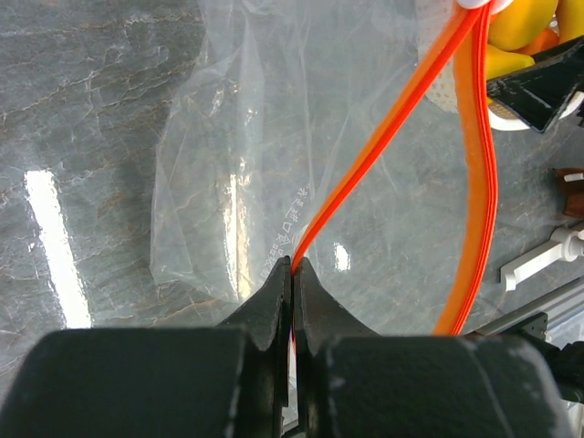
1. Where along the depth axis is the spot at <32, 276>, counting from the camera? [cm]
26.7
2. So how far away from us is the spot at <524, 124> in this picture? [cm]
35.5
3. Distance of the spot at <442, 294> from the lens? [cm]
50.7
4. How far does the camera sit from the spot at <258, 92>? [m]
0.324
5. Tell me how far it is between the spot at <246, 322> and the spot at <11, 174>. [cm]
25.8
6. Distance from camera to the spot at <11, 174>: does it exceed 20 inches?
nope
